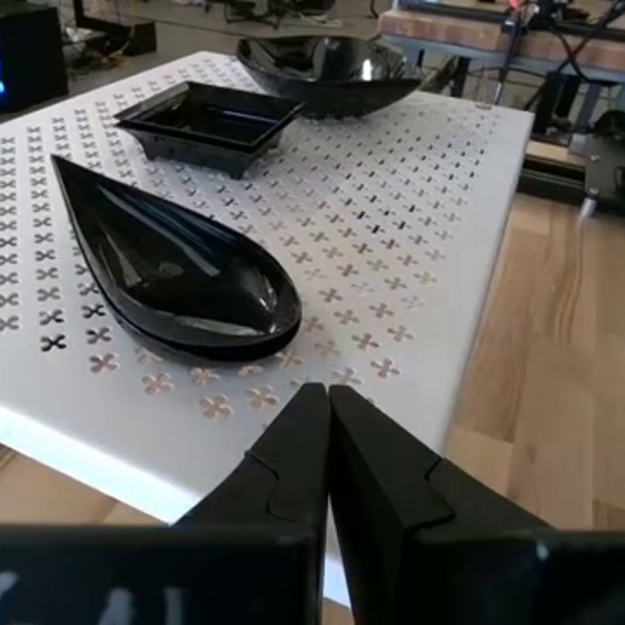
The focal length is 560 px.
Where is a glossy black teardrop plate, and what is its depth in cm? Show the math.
Pixel: (197, 287)
Endpoints: (78, 239), (297, 326)
Span in the image = √((297 - 78)² + (326 - 239)²) = 236 px
True span ≈ 6.5 cm
Distance = focal length × true span / span in the image = 560 × 6.5 / 236 = 15.4 cm
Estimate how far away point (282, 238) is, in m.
0.20
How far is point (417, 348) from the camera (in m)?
0.16
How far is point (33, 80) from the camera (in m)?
3.10
